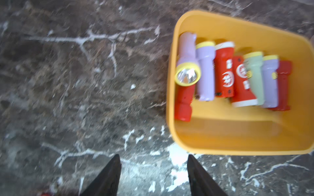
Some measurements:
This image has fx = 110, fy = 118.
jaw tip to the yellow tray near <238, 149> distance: 20.4 centimetres
